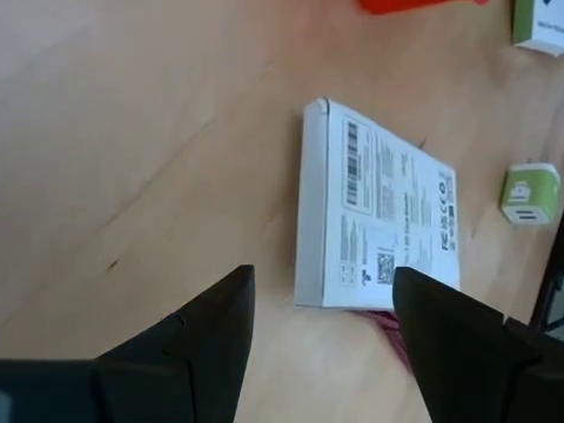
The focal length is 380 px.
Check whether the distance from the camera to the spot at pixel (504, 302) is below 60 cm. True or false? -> True
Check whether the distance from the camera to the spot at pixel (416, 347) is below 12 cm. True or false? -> True
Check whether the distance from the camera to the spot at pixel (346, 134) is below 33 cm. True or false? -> True
